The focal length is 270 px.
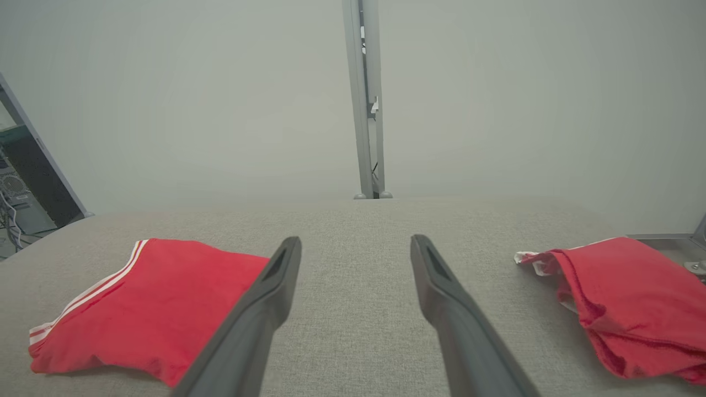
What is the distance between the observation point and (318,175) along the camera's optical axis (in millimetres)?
785

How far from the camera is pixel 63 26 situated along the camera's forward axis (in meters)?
0.631

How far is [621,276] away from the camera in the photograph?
0.215 m

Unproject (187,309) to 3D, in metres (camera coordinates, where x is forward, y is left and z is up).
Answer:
(0.258, 0.158, -0.085)

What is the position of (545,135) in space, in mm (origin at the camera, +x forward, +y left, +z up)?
(664, -480, 210)

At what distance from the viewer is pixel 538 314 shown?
0.256 meters

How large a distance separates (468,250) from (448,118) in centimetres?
45.3

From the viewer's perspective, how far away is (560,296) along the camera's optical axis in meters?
0.261

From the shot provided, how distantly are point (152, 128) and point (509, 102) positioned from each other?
0.947 metres

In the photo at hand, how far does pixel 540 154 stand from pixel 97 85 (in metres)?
1.187

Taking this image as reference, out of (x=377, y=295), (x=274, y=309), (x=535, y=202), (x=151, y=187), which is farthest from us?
(x=151, y=187)

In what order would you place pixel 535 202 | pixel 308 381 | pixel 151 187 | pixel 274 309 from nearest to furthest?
pixel 274 309 < pixel 308 381 < pixel 535 202 < pixel 151 187

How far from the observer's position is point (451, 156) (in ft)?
2.367

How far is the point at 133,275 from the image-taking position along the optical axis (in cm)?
31.4

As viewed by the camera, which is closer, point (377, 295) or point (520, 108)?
point (377, 295)

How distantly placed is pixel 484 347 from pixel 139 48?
3.066 feet

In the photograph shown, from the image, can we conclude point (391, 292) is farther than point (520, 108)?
No

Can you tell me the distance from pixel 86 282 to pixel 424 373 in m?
0.461

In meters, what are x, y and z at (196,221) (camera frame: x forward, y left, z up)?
(0.491, 0.283, -0.003)

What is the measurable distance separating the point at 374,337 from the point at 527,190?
0.690m

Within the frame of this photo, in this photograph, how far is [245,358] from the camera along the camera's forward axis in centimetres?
6.2

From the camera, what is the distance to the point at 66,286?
1.213ft
